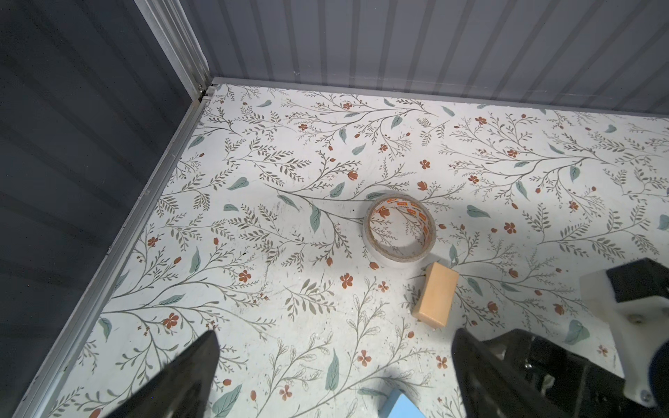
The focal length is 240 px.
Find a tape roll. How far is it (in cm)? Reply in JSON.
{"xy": [398, 225], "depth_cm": 32.6}
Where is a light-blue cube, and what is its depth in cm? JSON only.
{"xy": [395, 404], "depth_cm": 21.4}
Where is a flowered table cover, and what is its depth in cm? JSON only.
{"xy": [542, 190], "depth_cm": 35.1}
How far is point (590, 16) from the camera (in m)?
0.34
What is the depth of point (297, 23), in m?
0.41
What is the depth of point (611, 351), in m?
0.26
